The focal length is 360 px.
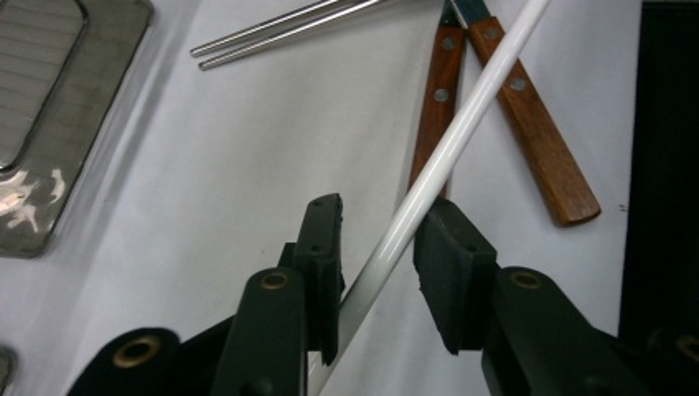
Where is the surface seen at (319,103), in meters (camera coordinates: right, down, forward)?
(-0.015, -0.046, 0.174)

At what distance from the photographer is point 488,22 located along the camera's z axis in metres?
0.159

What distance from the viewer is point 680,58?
15.6 cm

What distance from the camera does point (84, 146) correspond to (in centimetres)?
17.8

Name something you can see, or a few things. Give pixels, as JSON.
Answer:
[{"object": "white chopstick", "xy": [462, 134]}]

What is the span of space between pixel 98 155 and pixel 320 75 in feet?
0.400

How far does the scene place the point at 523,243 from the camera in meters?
0.144

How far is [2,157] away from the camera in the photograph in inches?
5.68

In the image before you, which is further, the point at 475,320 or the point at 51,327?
the point at 51,327

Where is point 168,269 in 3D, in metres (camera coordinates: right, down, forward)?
(-0.082, 0.032, 0.163)

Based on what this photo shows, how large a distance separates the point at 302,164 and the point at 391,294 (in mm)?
71

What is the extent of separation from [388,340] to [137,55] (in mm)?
196

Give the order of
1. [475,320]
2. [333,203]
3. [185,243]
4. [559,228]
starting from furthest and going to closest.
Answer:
[185,243], [559,228], [333,203], [475,320]

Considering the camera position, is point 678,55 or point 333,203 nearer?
point 333,203

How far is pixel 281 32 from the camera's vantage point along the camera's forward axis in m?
0.188

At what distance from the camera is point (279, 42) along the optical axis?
0.610 feet

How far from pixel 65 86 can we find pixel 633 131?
0.823 feet

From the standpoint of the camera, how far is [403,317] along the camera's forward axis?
5.66 inches
